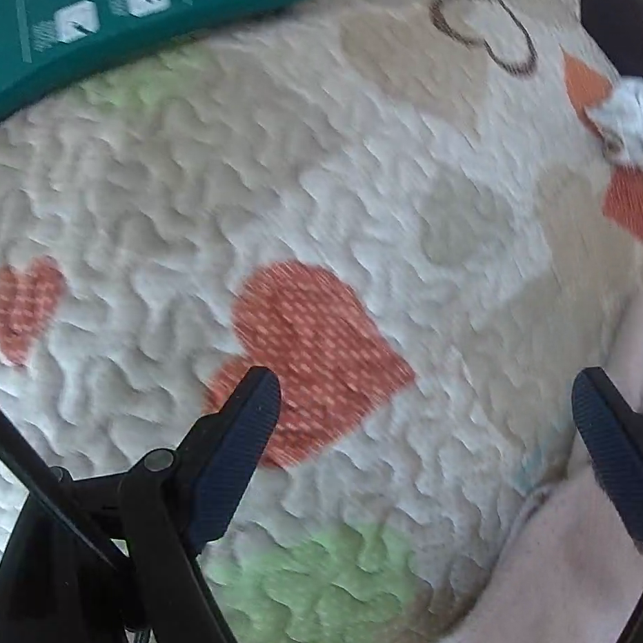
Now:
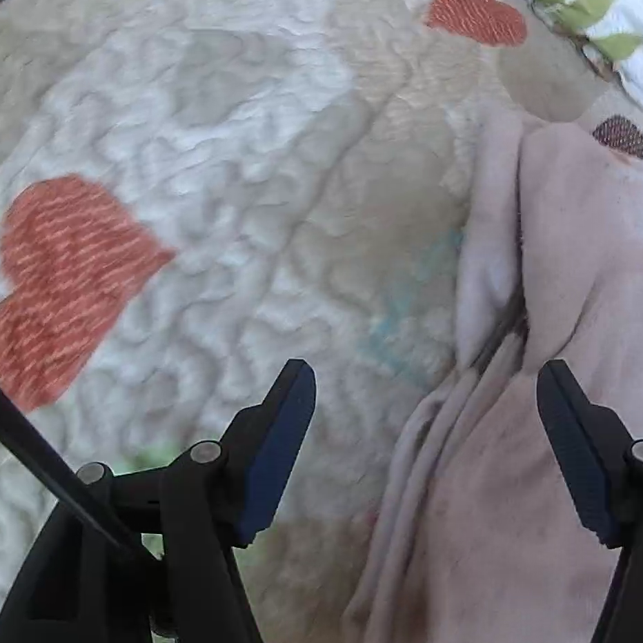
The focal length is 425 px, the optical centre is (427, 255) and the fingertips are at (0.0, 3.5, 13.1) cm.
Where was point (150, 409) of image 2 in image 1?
[365, 492]
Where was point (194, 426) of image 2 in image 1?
[389, 508]
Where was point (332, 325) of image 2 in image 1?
[501, 454]
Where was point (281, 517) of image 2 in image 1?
[433, 583]
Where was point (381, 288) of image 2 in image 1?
[535, 434]
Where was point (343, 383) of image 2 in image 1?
[498, 498]
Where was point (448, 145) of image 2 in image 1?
[598, 327]
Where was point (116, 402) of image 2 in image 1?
[342, 482]
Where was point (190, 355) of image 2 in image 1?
[408, 458]
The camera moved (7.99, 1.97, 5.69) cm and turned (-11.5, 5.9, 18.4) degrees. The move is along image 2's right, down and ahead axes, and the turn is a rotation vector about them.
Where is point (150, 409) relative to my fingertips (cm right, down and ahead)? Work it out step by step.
Match in image 1: (365, 492)
Lens distortion: too large to triangulate
Depth by eye: about 11.7 cm
Right of the camera: about -9.5 cm
Down from the camera: about 5.3 cm
From the fingertips = (right, down, depth) - fingertips = (-9.5, 5.3, 11.7) - (0.0, 3.5, 13.1) = (-9.5, 1.8, -1.4) cm
Between the fingers? no
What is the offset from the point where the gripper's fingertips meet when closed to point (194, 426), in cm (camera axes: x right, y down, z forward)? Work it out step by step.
Match in image 1: (389, 508)
Lens distortion: too large to triangulate
Depth by eye: about 12.4 cm
Right of the camera: about -8.1 cm
Down from the camera: about 6.0 cm
From the fingertips = (right, down, depth) - fingertips = (-8.1, 6.0, 12.4) - (0.0, 3.5, 13.1) = (-8.1, 2.5, -0.7) cm
Between the fingers? no
